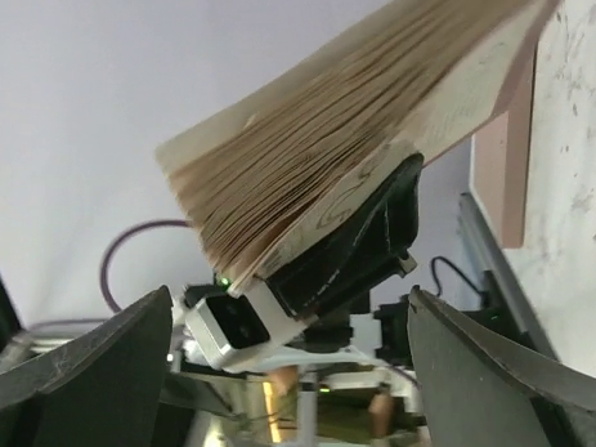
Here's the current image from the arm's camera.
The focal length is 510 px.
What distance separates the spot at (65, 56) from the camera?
811 mm
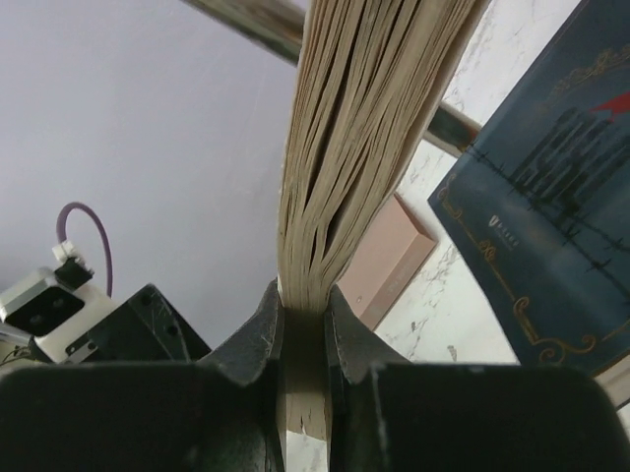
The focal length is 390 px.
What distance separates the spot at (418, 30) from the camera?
79 mm
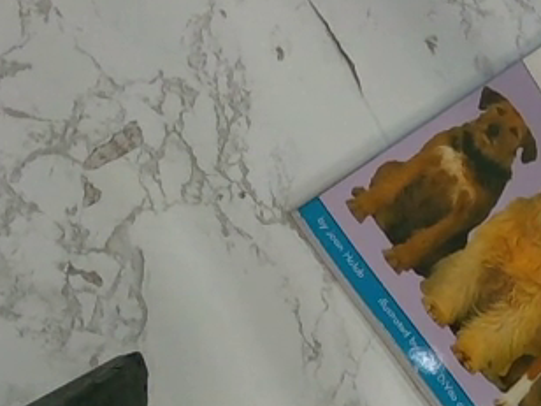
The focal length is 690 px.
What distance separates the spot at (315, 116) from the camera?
300 mm
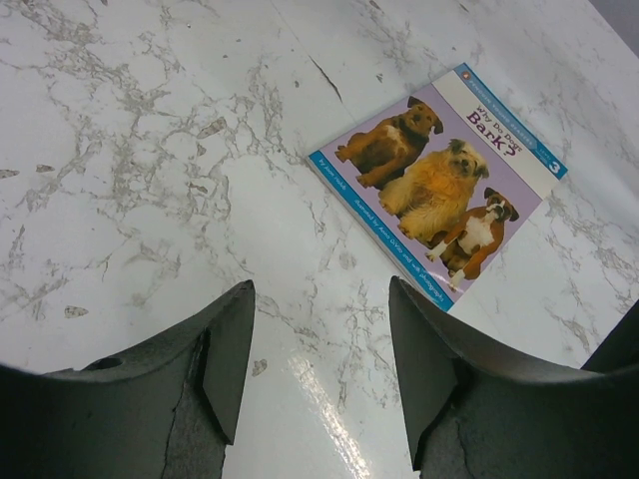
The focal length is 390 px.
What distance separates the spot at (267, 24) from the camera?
337 mm
